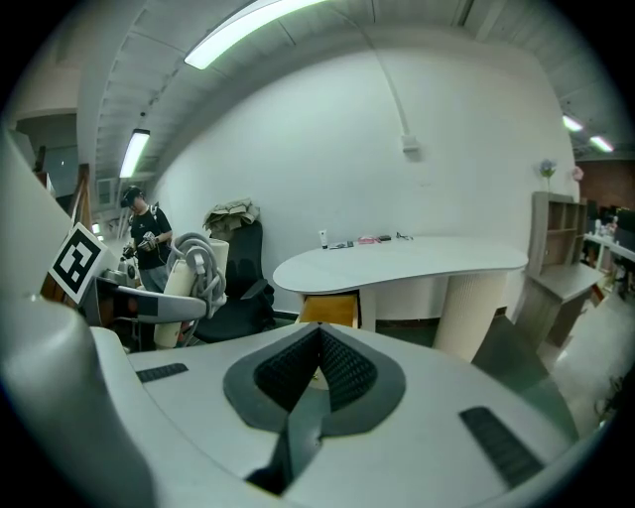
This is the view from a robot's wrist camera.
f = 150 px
1. depth from camera for pixel <215, 255>
In meters, please. A rough figure will do. Answer in a sentence.
Pixel <215, 255> has a depth from the camera of 0.18 m.
2. Pixel <455, 298> vs pixel <254, 194>, which is nearer the lens? Answer in a sentence.
Between pixel <455, 298> and pixel <254, 194>, the one more in the foreground is pixel <455, 298>.
3. Let me know the depth of pixel <195, 264>. In meters, please. A rough figure will do. Answer in a sentence.
From the look of it, pixel <195, 264> is 0.15 m from the camera.
4. between pixel <358, 233> and pixel <287, 352> which is further from camera
Answer in a sentence.
Between pixel <358, 233> and pixel <287, 352>, the greater distance from the camera belongs to pixel <358, 233>.
5. How much distance separates the camera from pixel <388, 212> in meters? A rough figure will do. Answer in a sentence.
In this image, the depth of pixel <388, 212> is roughly 0.84 m.
